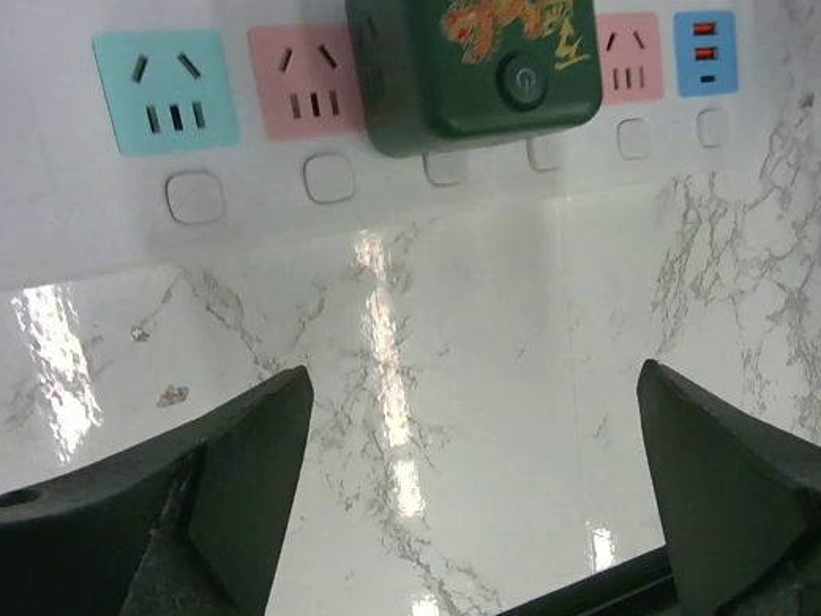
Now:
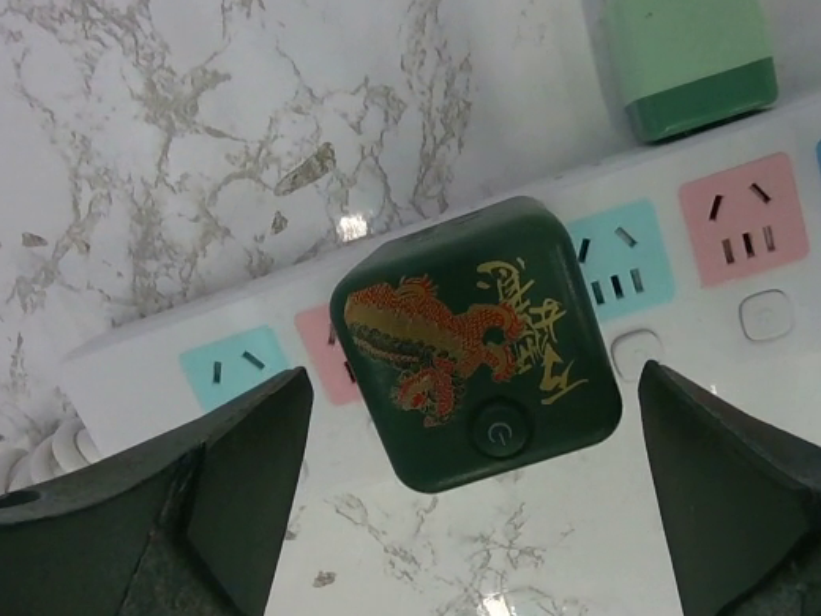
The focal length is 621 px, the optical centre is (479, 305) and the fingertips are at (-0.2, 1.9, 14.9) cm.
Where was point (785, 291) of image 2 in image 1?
[647, 122]
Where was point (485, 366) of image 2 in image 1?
[519, 20]
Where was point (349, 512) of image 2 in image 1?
[222, 312]
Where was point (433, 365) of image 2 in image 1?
[480, 5]
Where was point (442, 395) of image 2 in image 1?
[482, 36]
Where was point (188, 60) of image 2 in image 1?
out of view
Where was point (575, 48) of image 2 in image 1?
out of view
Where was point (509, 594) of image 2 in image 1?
[378, 419]
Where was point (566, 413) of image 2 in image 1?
[570, 80]
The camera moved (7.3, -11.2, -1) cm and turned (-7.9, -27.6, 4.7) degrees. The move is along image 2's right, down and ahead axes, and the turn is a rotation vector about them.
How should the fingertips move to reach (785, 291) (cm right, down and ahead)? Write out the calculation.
Match in image 1: (647, 122)
Lens distortion: small
Corrected for the turn = (647, 122) rotated by (7.9, 27.6, -4.7) degrees = (1052, -89)
Parallax in y = -89 - 291 = -380 px
Pixels from centre = -89 - 305 = -394 px
Depth = (focal length · move down - pixels from centre · move ahead) / parallax = (621 · (-11.2) - (-394) · (-1)) / (-380) = (-6955.2 - 394) / (-380) = -7349.2 / (-380) = 19.3 cm
Right of the camera = (x - centre x) · depth / focal length = (785 - 479) · 19.3 / 621 = 9.5 cm
Down from the camera = (y - centre y) · depth / focal length = (291 - 305) · 19.3 / 621 = -0.4 cm
Offset = (right, down, depth) - fingertips = (9.5, -0.4, 19.3) - (-0.2, 1.9, 14.9) = (9.7, -2.3, 4.4) cm
Would the fingertips close on that exact spot? no
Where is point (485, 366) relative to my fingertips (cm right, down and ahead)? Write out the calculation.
Match in image 1: (519, 20)
Lens distortion: small
Corrected for the turn = (519, 20) rotated by (7.9, 27.6, -4.7) degrees = (839, -169)
Parallax in y = -169 - 366 = -535 px
Pixels from centre = -169 - 305 = -474 px
Depth = (focal length · move down - pixels from centre · move ahead) / parallax = (621 · (-11.2) - (-474) · (-1)) / (-535) = (-6955.2 - 474) / (-535) = -7429.2 / (-535) = 13.9 cm
Right of the camera = (x - centre x) · depth / focal length = (485 - 479) · 13.9 / 621 = 0.1 cm
Down from the camera = (y - centre y) · depth / focal length = (366 - 305) · 13.9 / 621 = 1.4 cm
Offset = (right, down, depth) - fingertips = (0.1, 1.4, 13.9) - (-0.2, 1.9, 14.9) = (0.3, -0.5, -1.0) cm
Would the fingertips close on that exact spot? maybe
